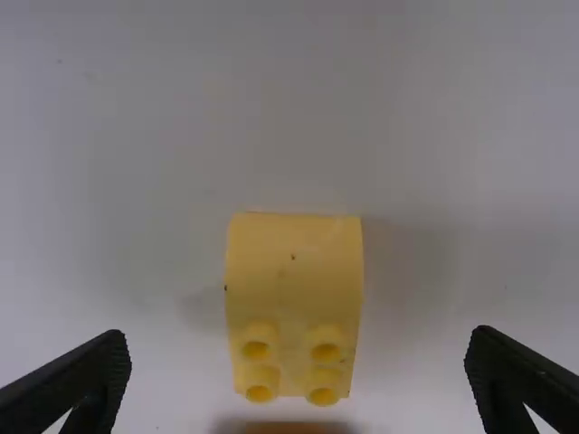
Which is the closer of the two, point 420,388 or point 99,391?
point 99,391

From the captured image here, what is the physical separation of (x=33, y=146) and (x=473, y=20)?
0.102 meters

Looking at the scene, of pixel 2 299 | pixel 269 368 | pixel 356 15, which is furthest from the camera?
pixel 2 299

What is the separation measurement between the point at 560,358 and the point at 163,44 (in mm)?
149

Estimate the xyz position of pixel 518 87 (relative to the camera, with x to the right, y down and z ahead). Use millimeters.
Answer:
(47, -29, 75)

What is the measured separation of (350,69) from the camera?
0.074 meters

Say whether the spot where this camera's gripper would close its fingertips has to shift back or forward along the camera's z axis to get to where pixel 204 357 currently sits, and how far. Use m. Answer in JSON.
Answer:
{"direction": "forward", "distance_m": 0.027}

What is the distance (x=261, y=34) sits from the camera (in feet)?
0.234

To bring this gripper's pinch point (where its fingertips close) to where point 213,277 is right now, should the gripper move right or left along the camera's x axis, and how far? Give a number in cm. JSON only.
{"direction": "left", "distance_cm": 2.5}

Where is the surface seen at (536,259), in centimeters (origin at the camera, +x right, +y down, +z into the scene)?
(6.6, 1.1, 9.7)

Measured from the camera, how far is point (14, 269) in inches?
4.11

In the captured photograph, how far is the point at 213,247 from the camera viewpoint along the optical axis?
98 mm

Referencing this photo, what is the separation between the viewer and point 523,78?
7.4cm

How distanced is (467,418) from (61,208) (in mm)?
157

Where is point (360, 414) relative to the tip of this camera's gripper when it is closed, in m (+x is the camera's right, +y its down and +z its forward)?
(0.024, 0.041, 0.041)

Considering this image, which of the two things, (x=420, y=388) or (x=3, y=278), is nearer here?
(x=3, y=278)

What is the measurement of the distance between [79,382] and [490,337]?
0.093m

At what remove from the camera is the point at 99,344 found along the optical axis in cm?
8.2

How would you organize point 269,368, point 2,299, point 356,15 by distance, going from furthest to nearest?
point 2,299 > point 269,368 > point 356,15

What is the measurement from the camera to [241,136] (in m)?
0.082

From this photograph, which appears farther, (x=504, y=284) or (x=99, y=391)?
(x=504, y=284)

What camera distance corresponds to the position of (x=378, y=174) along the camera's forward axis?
0.281 ft

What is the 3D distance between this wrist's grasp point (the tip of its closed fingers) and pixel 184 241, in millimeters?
43

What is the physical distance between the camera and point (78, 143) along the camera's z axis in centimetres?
8.4

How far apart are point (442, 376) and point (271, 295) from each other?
80 mm

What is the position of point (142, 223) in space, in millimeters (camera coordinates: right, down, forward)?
(-42, 1, 95)
